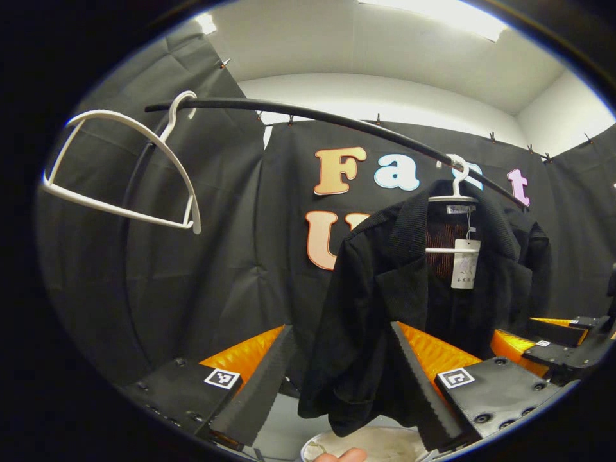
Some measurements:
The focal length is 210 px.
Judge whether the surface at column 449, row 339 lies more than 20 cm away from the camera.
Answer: yes
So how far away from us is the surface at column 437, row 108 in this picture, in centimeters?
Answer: approximately 135.9 cm
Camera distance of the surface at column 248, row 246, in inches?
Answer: approximately 40.2 in
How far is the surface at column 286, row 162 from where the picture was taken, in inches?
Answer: approximately 46.1 in
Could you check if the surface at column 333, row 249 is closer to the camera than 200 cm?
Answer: yes
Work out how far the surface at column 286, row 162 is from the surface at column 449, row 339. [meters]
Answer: approximately 1.208 m
